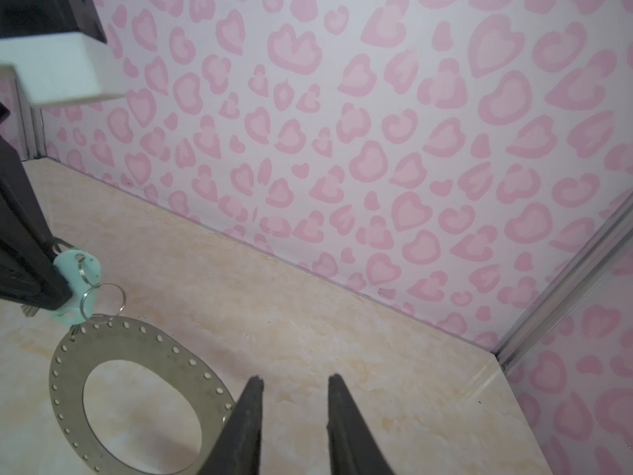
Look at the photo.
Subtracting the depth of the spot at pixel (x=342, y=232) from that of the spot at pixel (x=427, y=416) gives -7.2 inches.
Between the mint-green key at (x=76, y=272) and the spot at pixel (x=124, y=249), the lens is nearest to the mint-green key at (x=76, y=272).
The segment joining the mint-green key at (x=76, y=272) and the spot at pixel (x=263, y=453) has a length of 10.1 inches.
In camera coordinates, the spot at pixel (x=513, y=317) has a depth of 22.9 inches.
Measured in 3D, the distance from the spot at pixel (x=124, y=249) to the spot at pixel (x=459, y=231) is 24.6 inches.
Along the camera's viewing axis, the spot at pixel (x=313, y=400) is 13.8 inches out.
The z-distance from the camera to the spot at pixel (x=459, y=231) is 21.1 inches.
